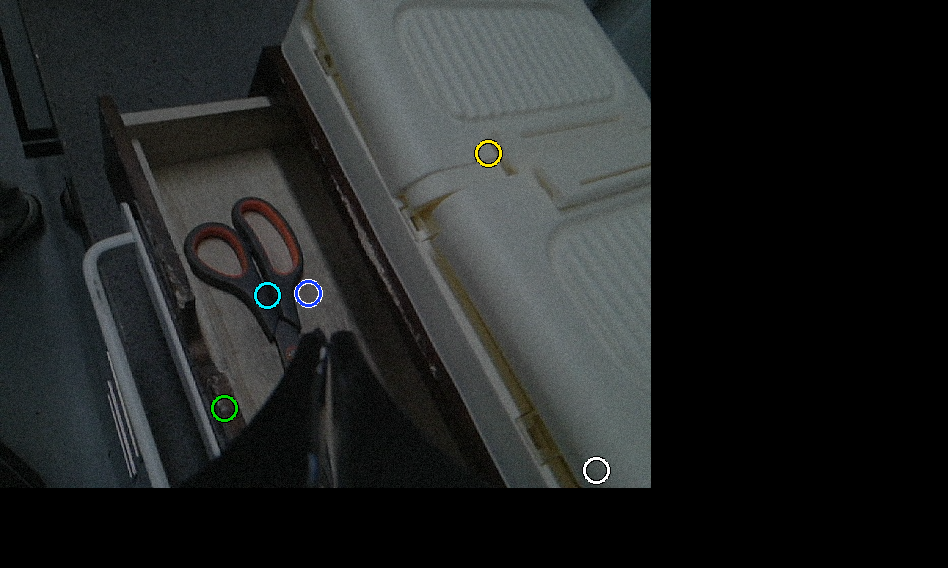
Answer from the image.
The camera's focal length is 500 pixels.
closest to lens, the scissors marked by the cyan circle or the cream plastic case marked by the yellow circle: The cream plastic case.
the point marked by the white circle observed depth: 20cm.
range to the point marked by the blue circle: 34cm.
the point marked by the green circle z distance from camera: 23cm.
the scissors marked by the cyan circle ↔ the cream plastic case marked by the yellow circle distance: 16cm.
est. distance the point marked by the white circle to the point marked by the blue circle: 19cm.
